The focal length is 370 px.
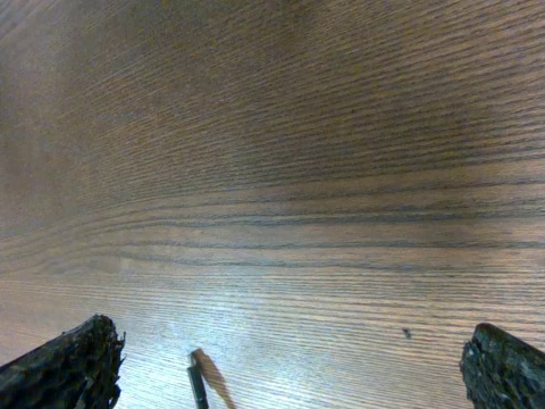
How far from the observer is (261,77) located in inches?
6.28

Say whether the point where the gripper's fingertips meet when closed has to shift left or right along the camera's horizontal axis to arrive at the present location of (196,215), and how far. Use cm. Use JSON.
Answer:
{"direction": "left", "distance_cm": 4.6}

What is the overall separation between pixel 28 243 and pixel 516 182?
357 millimetres

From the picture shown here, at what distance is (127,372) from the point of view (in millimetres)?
273

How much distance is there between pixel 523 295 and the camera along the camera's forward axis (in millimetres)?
116

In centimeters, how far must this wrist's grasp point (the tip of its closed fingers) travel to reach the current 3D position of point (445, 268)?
6.7

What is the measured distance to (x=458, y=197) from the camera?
0.401ft

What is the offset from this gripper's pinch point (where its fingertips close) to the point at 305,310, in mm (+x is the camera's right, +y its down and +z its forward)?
(10, 14, 75)

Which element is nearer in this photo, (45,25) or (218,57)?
(218,57)

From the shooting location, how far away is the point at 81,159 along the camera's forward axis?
0.254 meters

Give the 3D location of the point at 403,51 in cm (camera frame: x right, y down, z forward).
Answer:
(4.5, -5.3, 12.4)

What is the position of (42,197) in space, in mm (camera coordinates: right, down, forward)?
(-178, -6, 296)

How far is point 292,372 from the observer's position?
182 mm

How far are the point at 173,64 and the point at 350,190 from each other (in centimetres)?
11.2

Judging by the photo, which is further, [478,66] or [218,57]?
[218,57]

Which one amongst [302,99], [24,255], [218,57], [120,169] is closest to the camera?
[302,99]

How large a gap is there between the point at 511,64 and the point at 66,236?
29.6cm

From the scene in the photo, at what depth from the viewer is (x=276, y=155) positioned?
0.534 feet

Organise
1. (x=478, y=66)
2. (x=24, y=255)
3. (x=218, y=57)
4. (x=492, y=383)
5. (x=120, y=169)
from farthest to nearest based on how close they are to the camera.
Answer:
(x=24, y=255) > (x=120, y=169) > (x=218, y=57) > (x=478, y=66) > (x=492, y=383)

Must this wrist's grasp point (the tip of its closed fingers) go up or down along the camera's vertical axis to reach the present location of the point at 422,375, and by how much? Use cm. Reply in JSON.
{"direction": "down", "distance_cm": 3.3}

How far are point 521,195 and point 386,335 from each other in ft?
0.245

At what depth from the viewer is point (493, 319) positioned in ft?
0.404

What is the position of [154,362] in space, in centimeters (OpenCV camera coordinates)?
(-7.8, 10.5, 25.0)

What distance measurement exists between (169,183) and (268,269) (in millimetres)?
75

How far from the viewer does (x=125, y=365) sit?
0.896ft

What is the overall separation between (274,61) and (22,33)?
0.216m

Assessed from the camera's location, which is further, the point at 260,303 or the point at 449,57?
the point at 260,303
